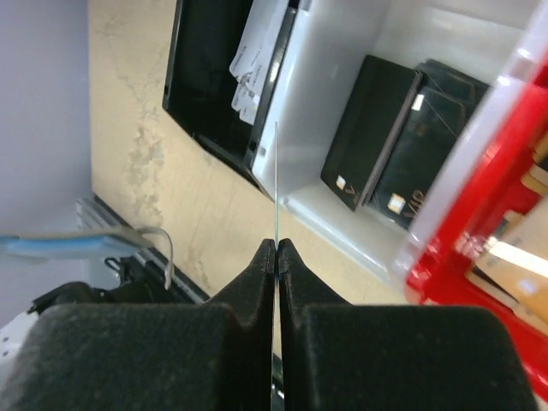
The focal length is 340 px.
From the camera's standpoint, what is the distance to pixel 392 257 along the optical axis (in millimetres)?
223

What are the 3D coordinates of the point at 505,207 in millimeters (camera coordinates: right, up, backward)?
(134, 1, -198)

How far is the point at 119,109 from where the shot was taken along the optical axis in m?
0.515

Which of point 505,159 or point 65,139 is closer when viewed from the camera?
point 505,159

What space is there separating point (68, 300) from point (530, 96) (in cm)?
51.3

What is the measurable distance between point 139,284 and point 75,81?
376mm

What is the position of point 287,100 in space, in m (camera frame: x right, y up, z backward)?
(0.005, 0.067, -0.205)

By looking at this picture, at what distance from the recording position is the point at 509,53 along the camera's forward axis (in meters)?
0.184

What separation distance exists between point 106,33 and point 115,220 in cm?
30.4

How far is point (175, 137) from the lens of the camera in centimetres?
42.8

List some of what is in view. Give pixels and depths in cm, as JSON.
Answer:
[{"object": "thin credit card", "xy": [276, 180], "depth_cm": 23.6}]

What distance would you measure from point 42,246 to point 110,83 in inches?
16.11

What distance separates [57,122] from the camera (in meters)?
0.593

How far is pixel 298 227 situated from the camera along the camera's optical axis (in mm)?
320

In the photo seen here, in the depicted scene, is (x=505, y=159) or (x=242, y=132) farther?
(x=242, y=132)

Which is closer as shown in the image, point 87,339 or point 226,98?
point 87,339

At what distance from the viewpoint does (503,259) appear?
0.199 meters

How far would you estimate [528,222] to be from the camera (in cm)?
18.8
